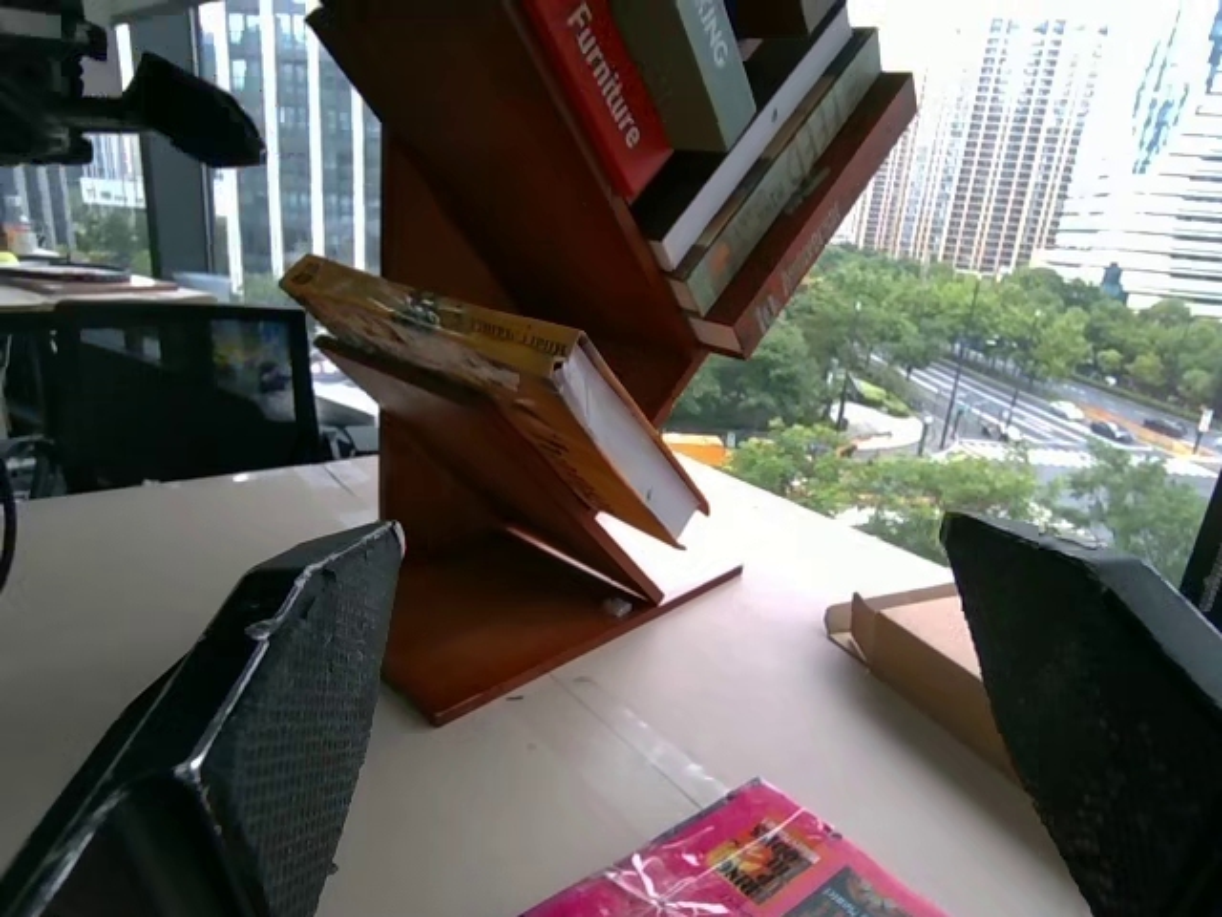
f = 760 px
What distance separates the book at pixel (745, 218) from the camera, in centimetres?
I'd say 35.0 cm.
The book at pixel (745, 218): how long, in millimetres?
It comes to about 163 mm.
